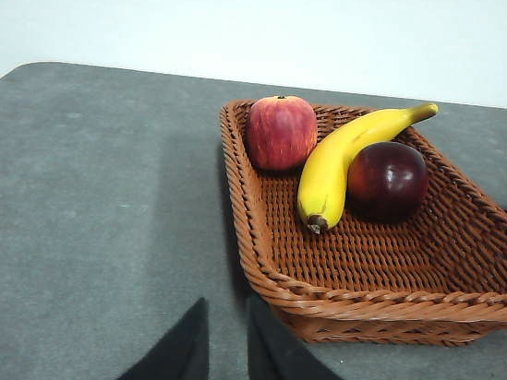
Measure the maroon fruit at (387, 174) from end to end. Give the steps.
Physical span ≈ 6.8 cm
Opposite edges: (385, 222), (389, 141)
Span in pixels = sqrt((389 - 385)^2 + (222 - 141)^2) = 81 px
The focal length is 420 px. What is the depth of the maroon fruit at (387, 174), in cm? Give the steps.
Depth = focal length * physical span / span in pixels = 420 * 6.8 / 81 = 35.3 cm
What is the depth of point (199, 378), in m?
0.101
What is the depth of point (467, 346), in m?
0.272
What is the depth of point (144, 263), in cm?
30.2
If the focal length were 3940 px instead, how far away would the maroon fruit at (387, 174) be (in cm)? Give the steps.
Depth = focal length * physical span / span in pixels = 3940 * 6.8 / 81 = 330.8 cm
